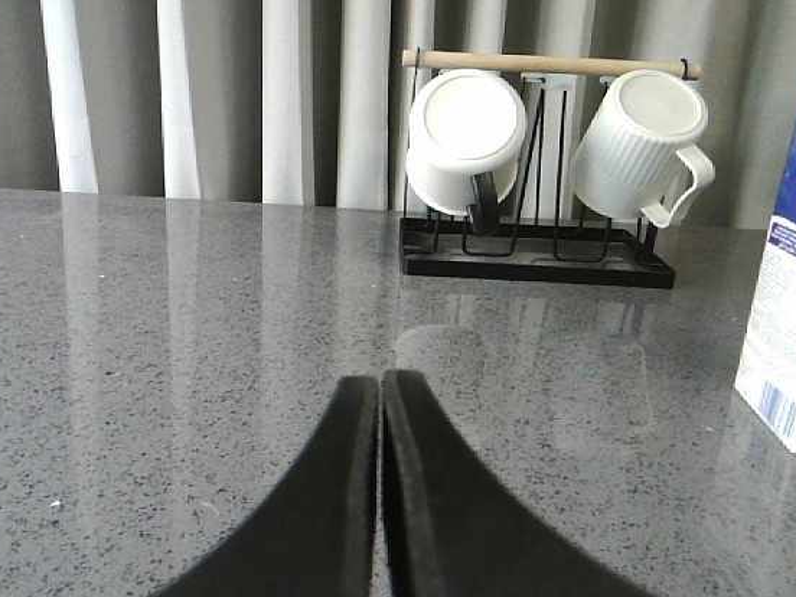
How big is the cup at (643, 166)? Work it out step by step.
Real span ≈ 11.3 cm
Opposite edges: (616, 218), (686, 85)
Span in the image = √((686 - 616)² + (218 - 85)²) = 150 px
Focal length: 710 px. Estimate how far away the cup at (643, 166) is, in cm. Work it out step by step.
Depth = focal length · real span / span in the image = 710 · 11.3 / 150 = 53.5 cm
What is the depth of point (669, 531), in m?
0.30
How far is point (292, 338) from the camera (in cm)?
45.3
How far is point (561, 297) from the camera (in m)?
0.54
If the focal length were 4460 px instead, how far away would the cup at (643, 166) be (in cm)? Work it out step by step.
Depth = focal length · real span / span in the image = 4460 · 11.3 / 150 = 336.0 cm
